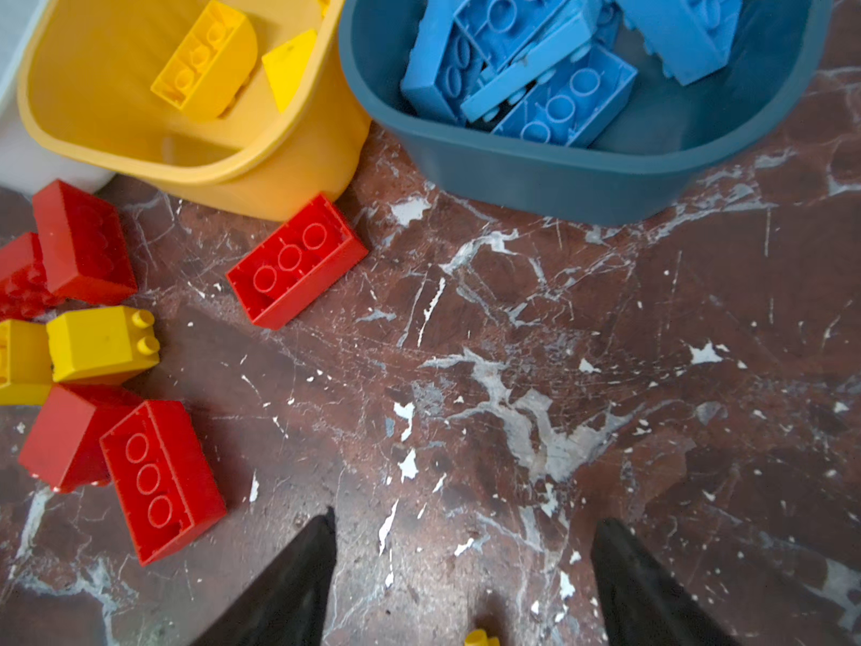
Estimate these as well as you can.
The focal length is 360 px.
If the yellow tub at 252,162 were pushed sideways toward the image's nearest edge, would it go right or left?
left

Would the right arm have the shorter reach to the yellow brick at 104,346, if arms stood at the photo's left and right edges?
no

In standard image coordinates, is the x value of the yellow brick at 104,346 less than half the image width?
yes

